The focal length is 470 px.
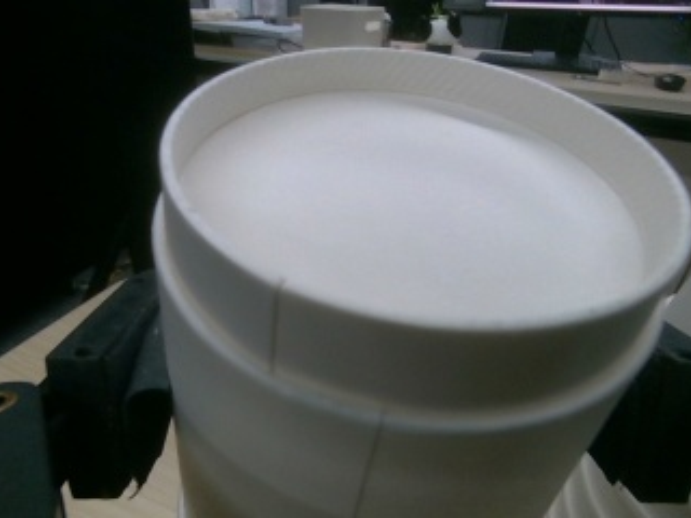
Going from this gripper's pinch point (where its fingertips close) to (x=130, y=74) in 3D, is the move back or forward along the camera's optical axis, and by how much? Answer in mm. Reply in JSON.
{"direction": "forward", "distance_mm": 691}

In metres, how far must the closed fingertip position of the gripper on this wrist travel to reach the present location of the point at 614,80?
1.73

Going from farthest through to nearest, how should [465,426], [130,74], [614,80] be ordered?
[614,80], [130,74], [465,426]

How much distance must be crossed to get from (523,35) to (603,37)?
0.30 m

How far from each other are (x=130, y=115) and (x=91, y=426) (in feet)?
2.92

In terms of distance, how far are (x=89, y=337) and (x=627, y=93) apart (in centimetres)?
162.2

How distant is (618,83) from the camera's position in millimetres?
1481

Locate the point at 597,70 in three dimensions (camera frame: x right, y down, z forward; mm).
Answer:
(832, -629, 1614)

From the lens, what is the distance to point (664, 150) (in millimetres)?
1345

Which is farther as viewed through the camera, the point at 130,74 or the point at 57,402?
the point at 130,74

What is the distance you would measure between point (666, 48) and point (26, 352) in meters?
2.13

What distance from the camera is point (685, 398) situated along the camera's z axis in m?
0.07

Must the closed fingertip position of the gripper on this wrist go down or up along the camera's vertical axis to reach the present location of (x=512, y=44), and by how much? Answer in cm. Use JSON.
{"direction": "up", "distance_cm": 82.1}

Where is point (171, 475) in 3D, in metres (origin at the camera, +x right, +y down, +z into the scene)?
(-0.152, 0.189, 0.397)

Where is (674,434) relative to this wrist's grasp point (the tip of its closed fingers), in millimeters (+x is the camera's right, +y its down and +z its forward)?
(46, 19, -42)

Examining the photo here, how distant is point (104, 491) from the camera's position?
6.9 centimetres

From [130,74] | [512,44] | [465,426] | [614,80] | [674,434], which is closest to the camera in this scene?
[465,426]

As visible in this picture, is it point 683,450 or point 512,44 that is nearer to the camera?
point 683,450

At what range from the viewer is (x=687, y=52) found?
68.02 inches

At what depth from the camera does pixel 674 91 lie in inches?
56.46

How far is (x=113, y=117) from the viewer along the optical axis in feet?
2.61

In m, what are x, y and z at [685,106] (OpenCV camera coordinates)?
(0.906, -0.408, 1.315)

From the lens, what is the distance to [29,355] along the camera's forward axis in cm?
50.5

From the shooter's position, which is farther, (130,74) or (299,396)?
(130,74)

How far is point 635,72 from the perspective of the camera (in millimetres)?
1635
